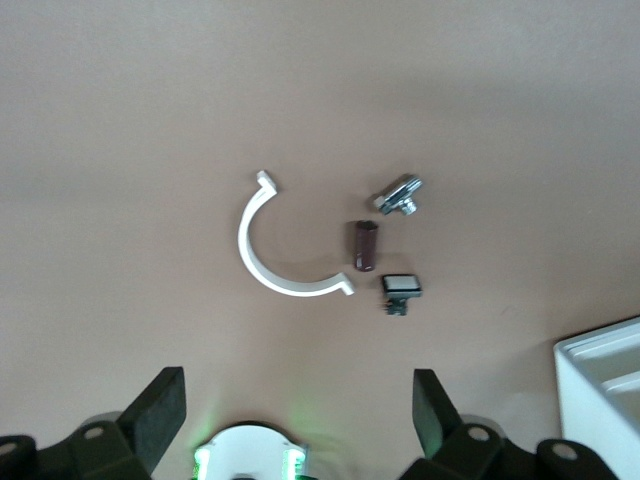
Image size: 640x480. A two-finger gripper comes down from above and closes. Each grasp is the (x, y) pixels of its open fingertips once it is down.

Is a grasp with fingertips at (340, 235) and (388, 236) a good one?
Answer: Yes

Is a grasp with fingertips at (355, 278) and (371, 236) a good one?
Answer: No

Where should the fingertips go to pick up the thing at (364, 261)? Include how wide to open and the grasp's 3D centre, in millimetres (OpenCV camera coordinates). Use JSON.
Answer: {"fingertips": [[346, 244], [382, 242]], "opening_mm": 48, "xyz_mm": [54, -1, 507]}

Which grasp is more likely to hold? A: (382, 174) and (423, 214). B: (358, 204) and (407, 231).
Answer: A

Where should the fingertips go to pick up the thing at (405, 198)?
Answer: [[388, 178], [412, 215]]

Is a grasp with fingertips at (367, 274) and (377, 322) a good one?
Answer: No

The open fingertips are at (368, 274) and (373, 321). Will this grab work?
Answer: No

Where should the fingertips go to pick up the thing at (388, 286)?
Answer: [[368, 289], [427, 291]]

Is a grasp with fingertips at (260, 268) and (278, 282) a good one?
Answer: No

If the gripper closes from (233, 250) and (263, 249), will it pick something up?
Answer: Yes

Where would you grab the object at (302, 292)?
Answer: [[249, 281], [281, 262]]

